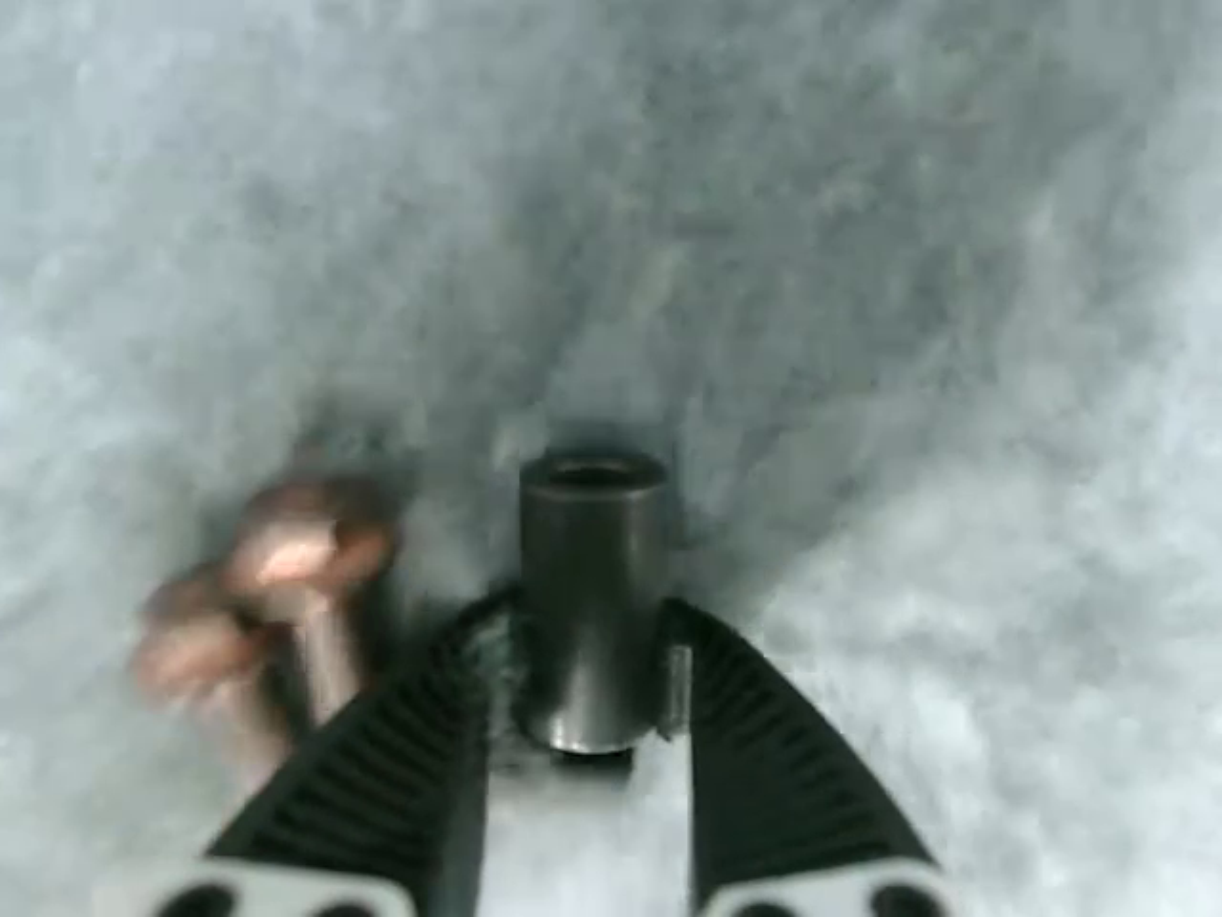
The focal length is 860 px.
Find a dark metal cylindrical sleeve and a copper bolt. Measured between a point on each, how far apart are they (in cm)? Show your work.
Dark metal cylindrical sleeve: pixel (596, 511), depth ≈ 10.3 cm
Copper bolt: pixel (197, 658), depth ≈ 11.6 cm
Difference across the image ≈ 5.8 cm
Depth difference = 11.6 - 10.3 = 1.3 cm
Total distance = √(difference across the image² + depth difference²) = √(5.8² + 1.3²) = 5.9 cm
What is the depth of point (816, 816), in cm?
8.6
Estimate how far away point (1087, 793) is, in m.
0.139
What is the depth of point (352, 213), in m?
0.102
